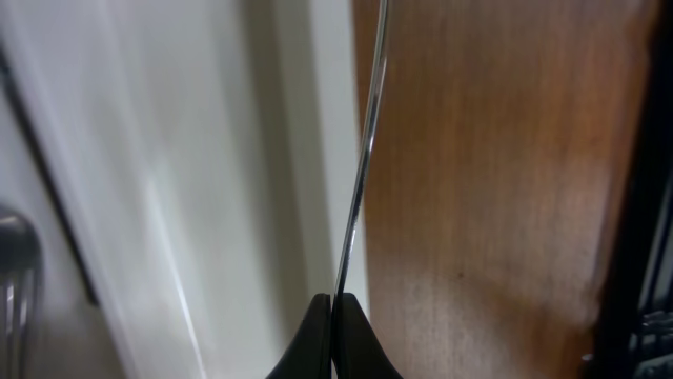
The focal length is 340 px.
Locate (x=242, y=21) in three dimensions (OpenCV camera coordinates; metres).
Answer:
(-0.046, -0.080, 0.162)

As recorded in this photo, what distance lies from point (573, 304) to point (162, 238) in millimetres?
310

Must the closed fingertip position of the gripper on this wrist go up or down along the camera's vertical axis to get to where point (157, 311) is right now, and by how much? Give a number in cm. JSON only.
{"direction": "down", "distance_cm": 3.6}

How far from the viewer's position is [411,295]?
23.7 cm

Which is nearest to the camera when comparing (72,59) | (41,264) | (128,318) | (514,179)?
(72,59)

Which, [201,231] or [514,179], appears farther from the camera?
[514,179]

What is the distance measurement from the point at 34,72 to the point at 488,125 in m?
0.235

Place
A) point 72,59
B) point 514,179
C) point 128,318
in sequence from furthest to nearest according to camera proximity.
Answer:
point 514,179, point 128,318, point 72,59

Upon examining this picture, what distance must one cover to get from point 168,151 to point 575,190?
263 millimetres

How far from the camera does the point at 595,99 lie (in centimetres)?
22.0

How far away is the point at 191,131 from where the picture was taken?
0.172 meters

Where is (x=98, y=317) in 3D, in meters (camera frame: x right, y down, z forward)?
(-0.135, 0.072, 0.190)

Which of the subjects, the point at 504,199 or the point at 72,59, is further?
the point at 504,199

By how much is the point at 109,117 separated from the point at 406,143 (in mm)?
154

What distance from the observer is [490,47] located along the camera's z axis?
0.636 feet

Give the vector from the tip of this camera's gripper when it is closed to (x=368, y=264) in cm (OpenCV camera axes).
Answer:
(2.1, 1.4, 12.6)

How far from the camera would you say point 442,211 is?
0.724 ft

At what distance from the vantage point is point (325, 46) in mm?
174

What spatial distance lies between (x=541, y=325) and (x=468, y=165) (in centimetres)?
16.3

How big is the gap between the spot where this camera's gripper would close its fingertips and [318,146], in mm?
110

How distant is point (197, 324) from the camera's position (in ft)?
0.674

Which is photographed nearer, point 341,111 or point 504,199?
point 341,111

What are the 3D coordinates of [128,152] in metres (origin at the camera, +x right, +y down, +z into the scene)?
(-0.104, -0.019, 0.168)

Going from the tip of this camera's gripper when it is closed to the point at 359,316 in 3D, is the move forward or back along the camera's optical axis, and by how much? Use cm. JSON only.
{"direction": "back", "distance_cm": 1.8}

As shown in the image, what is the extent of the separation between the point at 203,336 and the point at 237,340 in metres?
0.021

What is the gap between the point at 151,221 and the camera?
0.181 metres

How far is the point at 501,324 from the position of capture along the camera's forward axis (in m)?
0.265
